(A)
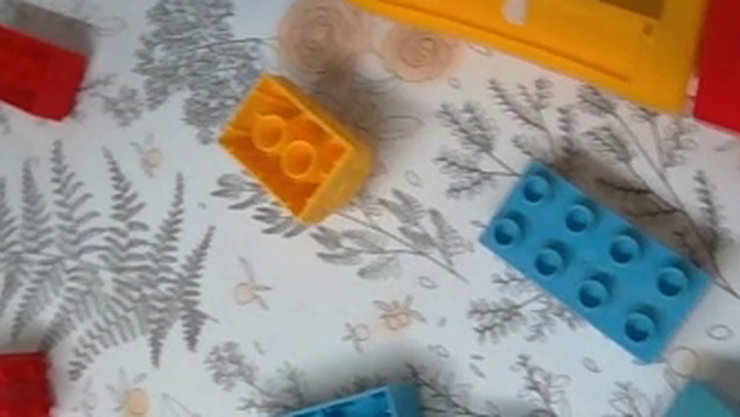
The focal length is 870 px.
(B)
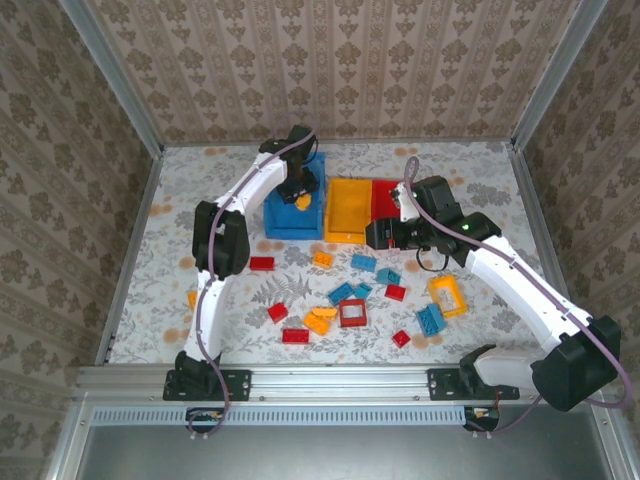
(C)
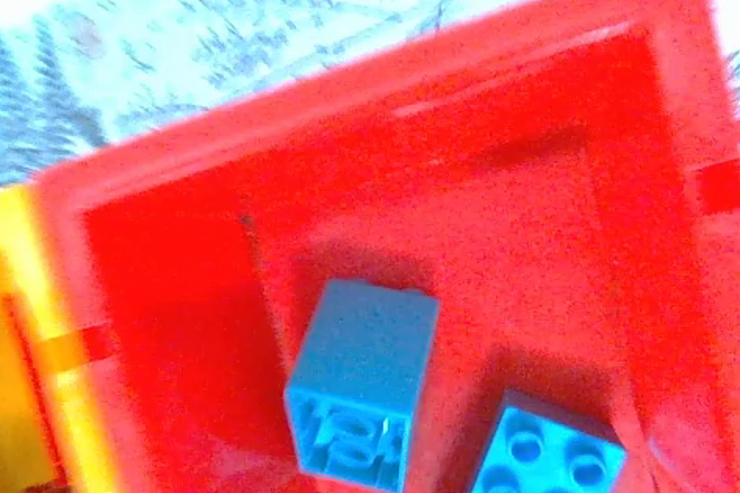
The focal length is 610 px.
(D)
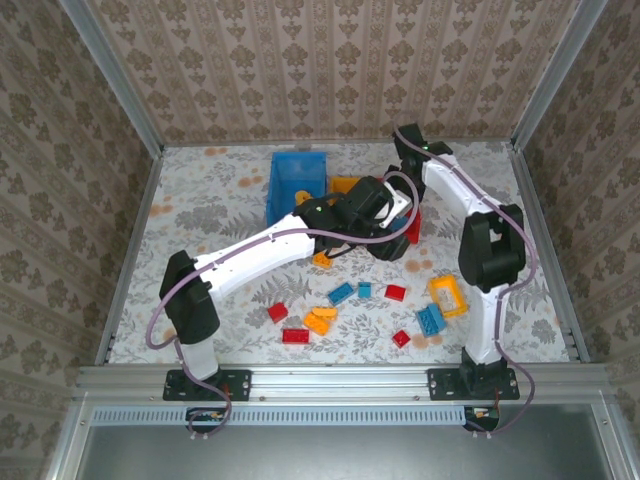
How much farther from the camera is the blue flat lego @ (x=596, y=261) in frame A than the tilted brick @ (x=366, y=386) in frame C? 4.3 inches.
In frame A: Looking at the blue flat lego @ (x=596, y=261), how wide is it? Around 1.2 inches.
